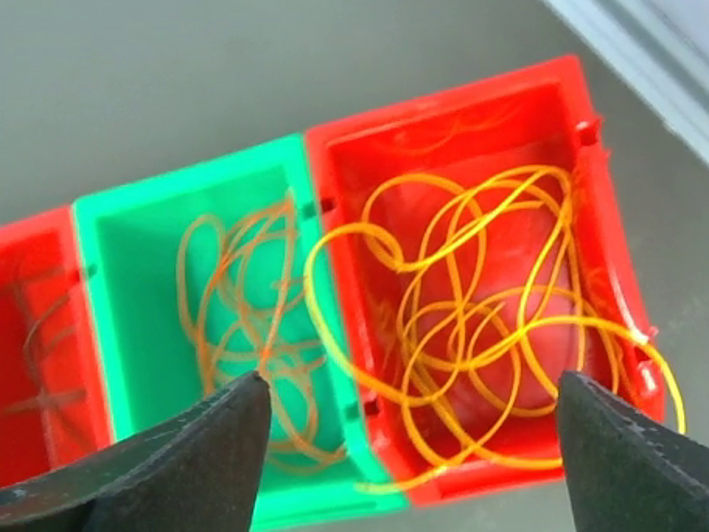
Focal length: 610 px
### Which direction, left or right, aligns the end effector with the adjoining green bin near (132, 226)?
left

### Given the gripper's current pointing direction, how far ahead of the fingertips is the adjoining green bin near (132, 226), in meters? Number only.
0.137

